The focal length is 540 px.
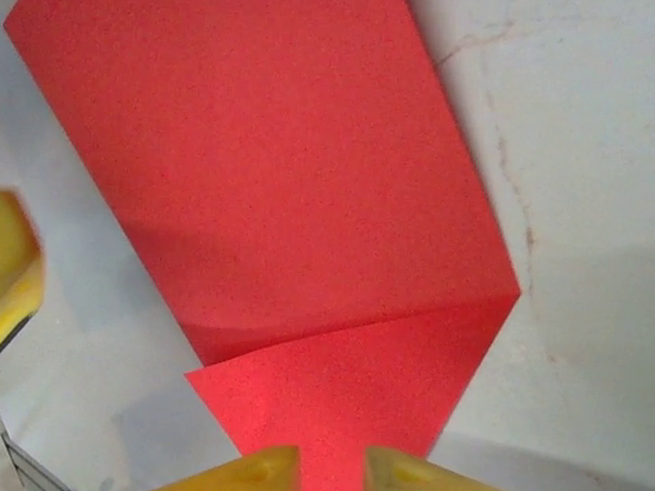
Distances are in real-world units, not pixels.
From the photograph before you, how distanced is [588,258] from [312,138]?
58 millimetres

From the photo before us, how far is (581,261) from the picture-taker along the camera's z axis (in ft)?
0.30

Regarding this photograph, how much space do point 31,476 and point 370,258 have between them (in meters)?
0.64

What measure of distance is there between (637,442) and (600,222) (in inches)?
1.57

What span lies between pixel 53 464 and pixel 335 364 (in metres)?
0.46

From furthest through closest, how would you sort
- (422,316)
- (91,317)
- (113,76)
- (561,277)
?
(91,317) > (113,76) > (422,316) > (561,277)

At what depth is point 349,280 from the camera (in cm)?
12.2

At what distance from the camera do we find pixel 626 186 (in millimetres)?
83

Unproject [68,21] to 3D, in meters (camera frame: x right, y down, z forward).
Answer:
(-0.064, -0.055, 0.135)

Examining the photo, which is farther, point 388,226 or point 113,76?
point 113,76

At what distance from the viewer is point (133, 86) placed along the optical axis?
13.3 centimetres

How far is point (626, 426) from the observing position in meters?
0.09

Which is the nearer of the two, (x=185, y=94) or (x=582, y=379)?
(x=582, y=379)

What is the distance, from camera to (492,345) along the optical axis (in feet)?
0.35

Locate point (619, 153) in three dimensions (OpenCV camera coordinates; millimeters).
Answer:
(44, -14, 82)

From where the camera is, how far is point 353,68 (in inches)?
4.13

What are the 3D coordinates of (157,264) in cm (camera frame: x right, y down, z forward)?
(-4.8, 0.5, 15.2)

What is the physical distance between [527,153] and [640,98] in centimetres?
1.9

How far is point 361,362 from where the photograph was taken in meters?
0.13

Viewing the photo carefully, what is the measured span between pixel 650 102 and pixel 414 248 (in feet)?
0.16

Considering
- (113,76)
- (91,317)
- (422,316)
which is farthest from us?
(91,317)

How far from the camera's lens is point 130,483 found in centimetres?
32.2

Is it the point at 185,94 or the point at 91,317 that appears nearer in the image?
the point at 185,94
